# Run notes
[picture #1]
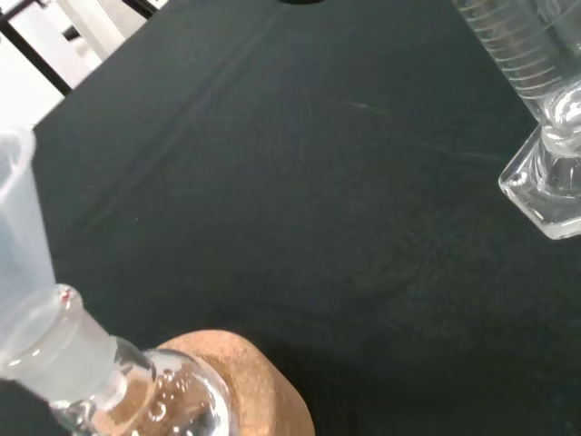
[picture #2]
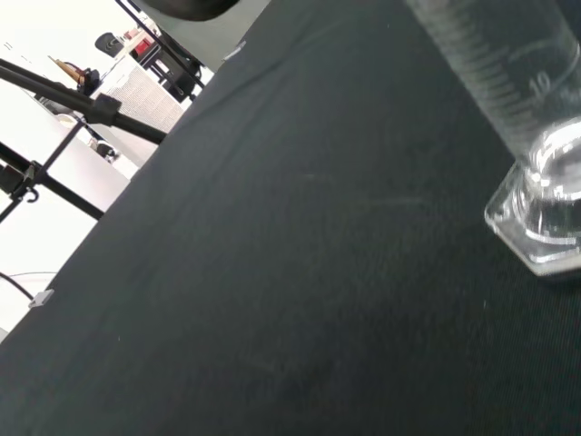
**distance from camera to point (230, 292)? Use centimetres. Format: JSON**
{"result_cm": 28.3}

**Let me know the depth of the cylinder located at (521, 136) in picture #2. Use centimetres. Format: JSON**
{"result_cm": 15.6}

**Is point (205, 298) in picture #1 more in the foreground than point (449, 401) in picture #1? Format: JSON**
{"result": false}

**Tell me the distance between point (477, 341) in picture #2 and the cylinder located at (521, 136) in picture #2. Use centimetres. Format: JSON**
{"result_cm": 5.8}

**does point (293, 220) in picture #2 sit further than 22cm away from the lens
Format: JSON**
{"result": true}

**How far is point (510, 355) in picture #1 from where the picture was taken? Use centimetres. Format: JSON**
{"result_cm": 17.8}

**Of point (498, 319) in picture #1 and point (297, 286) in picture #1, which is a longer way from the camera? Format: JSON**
{"result": "point (297, 286) in picture #1"}

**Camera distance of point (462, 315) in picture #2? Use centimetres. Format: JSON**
{"result_cm": 16.6}

